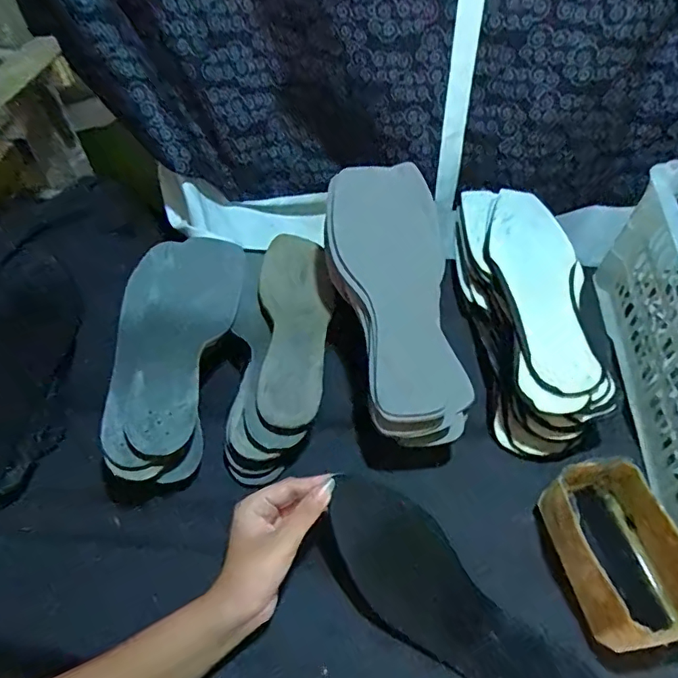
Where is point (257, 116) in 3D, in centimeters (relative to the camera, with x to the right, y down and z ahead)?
(-10.9, -29.4, 70.3)

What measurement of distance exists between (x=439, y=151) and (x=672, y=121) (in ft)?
0.937

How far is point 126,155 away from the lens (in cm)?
82.8

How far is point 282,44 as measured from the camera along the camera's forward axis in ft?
2.178

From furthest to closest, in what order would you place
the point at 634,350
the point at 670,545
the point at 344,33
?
the point at 344,33
the point at 634,350
the point at 670,545

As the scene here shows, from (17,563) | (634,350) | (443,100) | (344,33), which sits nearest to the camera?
(17,563)

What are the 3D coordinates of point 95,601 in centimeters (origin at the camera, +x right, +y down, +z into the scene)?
(-21.3, 23.0, 43.4)

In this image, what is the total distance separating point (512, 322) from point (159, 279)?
34.2 cm

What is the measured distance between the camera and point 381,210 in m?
0.524

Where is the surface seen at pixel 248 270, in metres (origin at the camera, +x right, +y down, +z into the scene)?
(-0.096, -0.071, 0.544)

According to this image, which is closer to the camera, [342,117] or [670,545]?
[670,545]

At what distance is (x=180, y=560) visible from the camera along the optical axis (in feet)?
1.495

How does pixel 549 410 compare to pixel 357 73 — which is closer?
pixel 549 410

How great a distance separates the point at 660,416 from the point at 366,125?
0.475 m

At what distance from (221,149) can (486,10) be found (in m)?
0.353

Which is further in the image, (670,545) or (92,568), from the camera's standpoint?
(92,568)

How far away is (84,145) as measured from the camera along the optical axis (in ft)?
2.530

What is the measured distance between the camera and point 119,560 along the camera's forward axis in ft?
1.445

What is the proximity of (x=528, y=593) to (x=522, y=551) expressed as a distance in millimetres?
34

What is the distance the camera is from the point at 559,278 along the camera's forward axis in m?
0.560

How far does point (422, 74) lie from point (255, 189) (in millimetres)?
272

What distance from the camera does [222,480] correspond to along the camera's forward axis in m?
0.468

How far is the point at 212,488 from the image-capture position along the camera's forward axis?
46.7 cm
